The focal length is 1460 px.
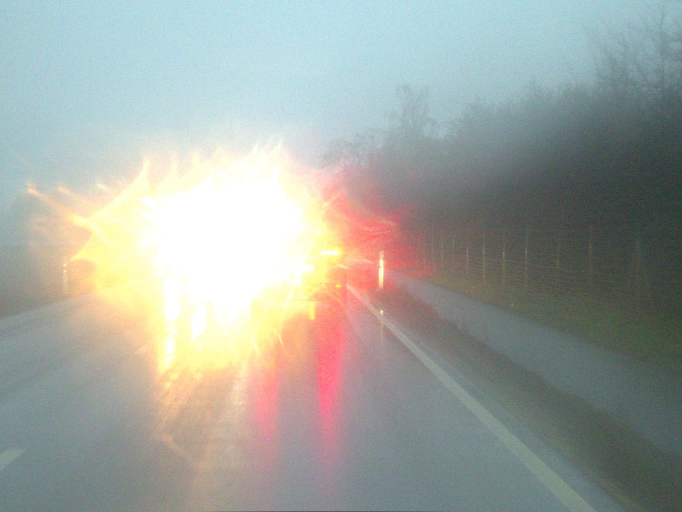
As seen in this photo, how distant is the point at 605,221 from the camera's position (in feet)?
124

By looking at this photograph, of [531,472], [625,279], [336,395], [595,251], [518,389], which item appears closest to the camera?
[531,472]

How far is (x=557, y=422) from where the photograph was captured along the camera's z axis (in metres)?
11.8

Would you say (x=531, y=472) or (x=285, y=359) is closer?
(x=531, y=472)

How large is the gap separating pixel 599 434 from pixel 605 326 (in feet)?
46.6

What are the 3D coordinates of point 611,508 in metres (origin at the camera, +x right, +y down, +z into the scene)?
(1.43, 1.32, 7.72)

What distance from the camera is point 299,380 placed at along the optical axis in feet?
83.4

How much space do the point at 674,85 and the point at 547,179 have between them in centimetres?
854

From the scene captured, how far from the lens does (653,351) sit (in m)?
21.6

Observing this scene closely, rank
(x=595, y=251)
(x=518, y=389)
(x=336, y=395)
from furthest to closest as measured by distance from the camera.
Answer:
(x=595, y=251) > (x=336, y=395) > (x=518, y=389)

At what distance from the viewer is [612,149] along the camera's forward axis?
4068 cm

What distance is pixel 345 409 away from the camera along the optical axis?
83.1ft

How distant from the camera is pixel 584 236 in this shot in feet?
134

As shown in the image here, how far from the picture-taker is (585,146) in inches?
1780

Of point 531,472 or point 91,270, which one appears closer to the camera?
point 531,472

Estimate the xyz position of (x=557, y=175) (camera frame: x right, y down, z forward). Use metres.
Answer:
(6.67, -2.47, 45.04)

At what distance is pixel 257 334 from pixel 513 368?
9.73 m

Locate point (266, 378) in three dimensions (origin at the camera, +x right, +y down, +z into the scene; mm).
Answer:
(-1291, 2109, 25319)

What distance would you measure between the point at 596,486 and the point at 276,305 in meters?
17.2

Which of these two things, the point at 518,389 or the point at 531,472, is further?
the point at 518,389

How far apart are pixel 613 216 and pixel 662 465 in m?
28.3

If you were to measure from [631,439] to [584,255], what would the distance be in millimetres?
29534

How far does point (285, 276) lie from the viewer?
25380 millimetres
